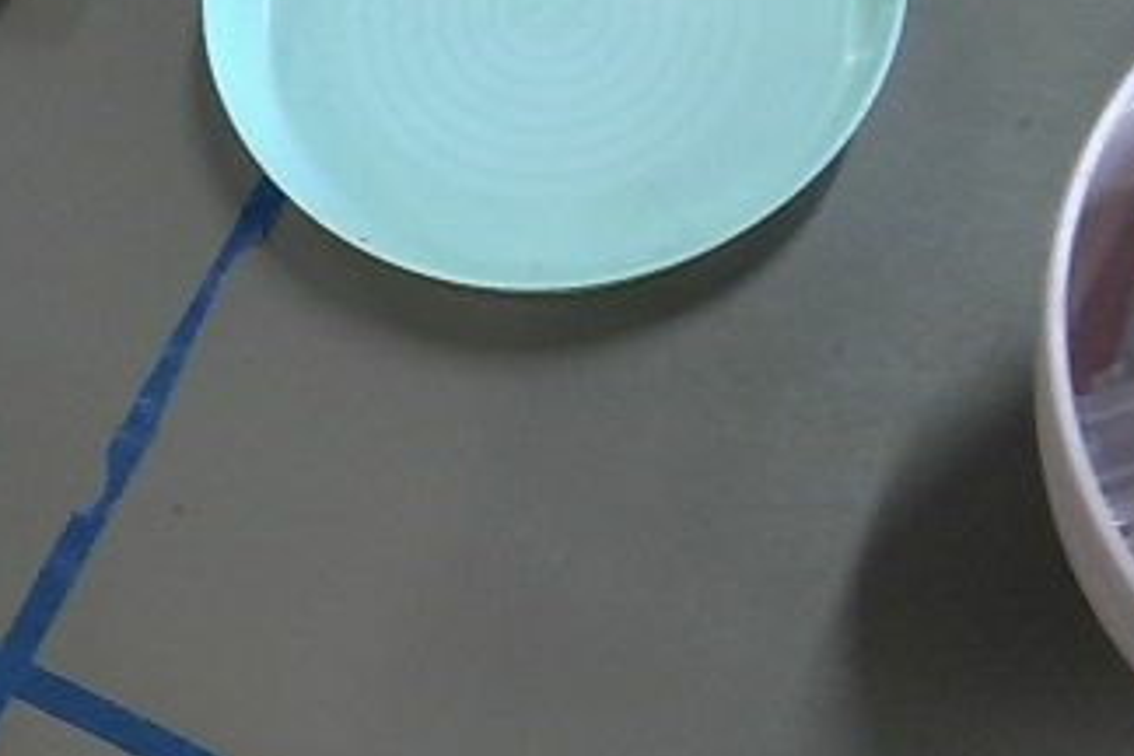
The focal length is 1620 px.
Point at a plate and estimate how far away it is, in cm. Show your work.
Position in the image: (547, 29)
Opposite edges: (204, 33), (897, 33)
Span in pixels = 897 - 204 = 693 px
Actual span ≈ 18.3 cm
Depth = focal length · actual span / span in pixels = 1620 · 18.3 / 693 = 42.8 cm
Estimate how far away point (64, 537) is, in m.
0.421
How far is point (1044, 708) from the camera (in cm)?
37.9
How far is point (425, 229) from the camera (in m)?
0.422
